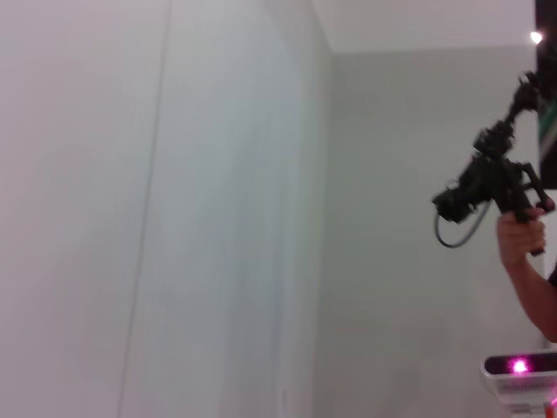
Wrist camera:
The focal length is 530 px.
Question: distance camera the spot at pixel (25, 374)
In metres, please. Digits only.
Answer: 0.468

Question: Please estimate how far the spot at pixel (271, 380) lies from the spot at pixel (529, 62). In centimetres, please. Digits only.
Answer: 116.3

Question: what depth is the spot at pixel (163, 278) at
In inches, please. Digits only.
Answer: 27.0

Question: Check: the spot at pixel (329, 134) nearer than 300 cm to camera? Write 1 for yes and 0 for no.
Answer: 1

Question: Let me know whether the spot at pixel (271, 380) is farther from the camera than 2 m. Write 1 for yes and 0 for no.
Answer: 0

